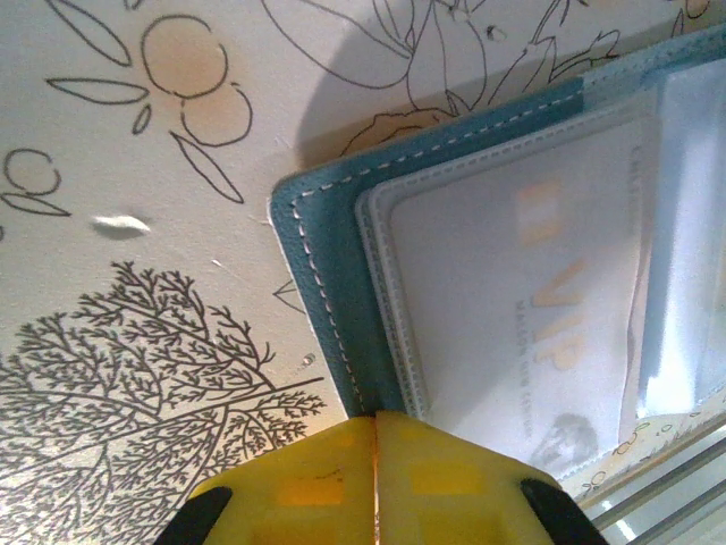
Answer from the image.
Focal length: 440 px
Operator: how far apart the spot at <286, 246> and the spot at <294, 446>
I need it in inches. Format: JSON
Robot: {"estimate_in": 1.4}
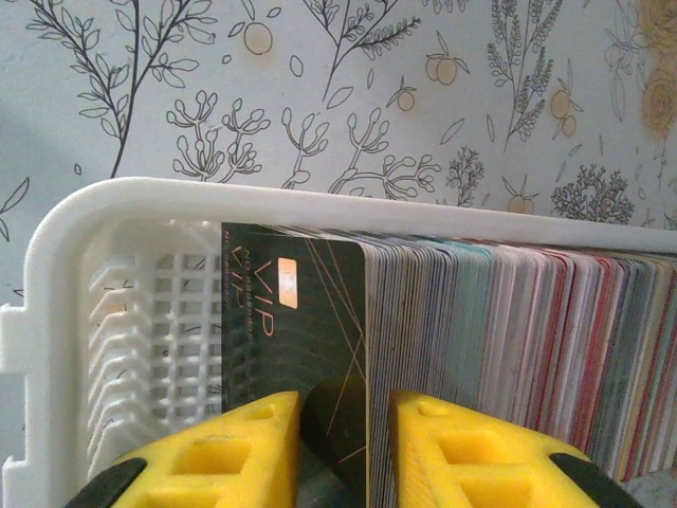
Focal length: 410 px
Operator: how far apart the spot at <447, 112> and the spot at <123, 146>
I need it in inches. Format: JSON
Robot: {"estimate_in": 4.4}
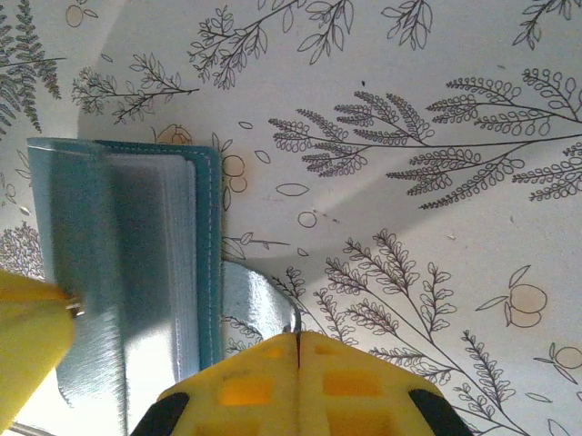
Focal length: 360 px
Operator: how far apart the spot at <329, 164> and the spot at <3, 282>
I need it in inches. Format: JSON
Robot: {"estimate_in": 4.3}
